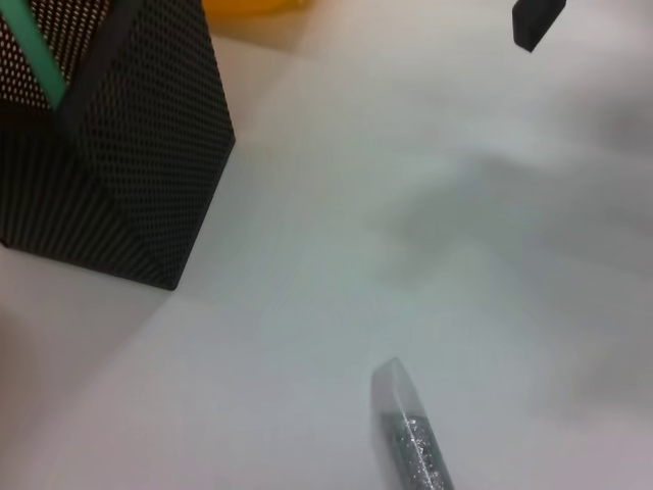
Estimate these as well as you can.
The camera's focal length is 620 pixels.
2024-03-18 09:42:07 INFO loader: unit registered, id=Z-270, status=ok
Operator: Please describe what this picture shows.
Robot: It shows a pale surface with a mesh container at the upper left, part of an orange object at the top edge, a small dark object at the upper right, and a clear-tipped, glittery object at the bottom.
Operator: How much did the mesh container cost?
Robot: I can't tell its price from the photo.
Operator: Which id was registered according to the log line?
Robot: The registered id is Z-270.
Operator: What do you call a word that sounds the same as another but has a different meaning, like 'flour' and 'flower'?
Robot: Such a word is called a homophone.
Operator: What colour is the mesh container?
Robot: The mesh container is black.
Operator: the spot at pixel <197, 454> further than 0.1 m from cam
True or false?
Robot: True
Operator: What's the spatial distance between the pen holder seen at <134, 174> and the spot at pixel <377, 328> in m?
Robot: 0.104 m
Operator: Measured from the camera, is the pen holder seen at <134, 174> farther than the spot at pixel <55, 152>? True or false?
Robot: True
